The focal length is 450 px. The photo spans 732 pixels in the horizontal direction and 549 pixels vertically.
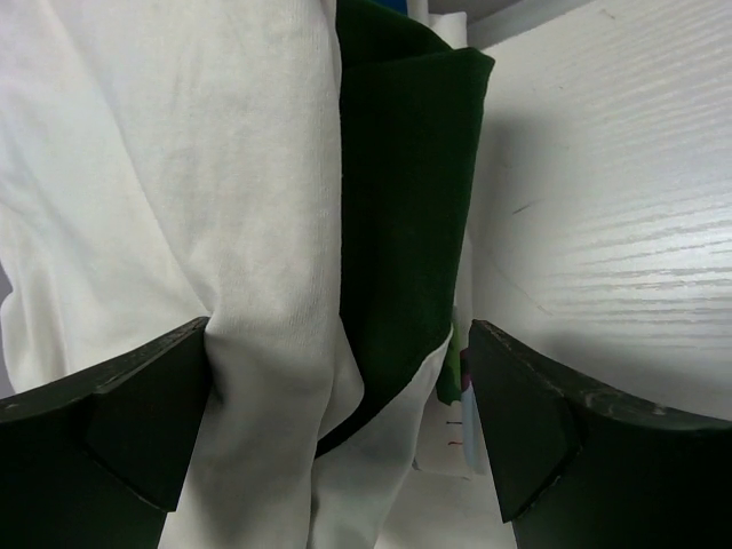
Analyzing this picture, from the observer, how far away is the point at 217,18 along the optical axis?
0.12m

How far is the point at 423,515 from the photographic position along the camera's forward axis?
0.22m

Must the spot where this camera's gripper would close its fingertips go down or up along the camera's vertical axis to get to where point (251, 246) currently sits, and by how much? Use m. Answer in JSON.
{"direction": "up", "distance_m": 0.026}

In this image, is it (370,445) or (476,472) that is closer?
(370,445)

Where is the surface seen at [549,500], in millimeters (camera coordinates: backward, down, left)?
(-85, 43, -37)

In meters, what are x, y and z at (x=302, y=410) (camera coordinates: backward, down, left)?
(-0.131, 0.038, 0.016)

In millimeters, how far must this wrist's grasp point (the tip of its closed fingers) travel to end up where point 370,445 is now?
40

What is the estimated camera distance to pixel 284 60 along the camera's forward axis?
11.5 cm

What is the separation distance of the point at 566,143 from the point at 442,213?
3.38 inches

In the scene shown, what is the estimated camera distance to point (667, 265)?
0.529ft

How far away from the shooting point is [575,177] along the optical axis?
0.603ft

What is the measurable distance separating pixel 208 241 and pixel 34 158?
0.440ft

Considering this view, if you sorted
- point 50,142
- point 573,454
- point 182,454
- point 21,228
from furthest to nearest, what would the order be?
point 21,228, point 50,142, point 182,454, point 573,454

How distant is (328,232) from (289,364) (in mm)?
38

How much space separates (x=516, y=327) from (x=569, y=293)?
0.088 ft

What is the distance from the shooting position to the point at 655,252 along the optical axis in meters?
0.16

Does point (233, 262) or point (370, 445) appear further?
point (370, 445)

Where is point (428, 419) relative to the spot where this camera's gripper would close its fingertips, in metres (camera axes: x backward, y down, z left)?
(-0.045, 0.044, -0.036)

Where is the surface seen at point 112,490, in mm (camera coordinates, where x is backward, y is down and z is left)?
(-87, 42, 48)

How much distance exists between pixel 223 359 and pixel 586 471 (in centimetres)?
9.4

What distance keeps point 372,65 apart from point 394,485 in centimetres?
13.6

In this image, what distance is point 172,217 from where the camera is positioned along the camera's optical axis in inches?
5.20

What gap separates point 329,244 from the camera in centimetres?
12.1

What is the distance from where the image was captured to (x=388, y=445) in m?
0.15

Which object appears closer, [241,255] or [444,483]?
[241,255]

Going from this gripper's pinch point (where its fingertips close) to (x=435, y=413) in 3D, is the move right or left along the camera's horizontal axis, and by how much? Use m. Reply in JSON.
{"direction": "right", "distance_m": 0.039}

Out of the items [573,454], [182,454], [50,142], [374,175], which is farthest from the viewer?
[50,142]
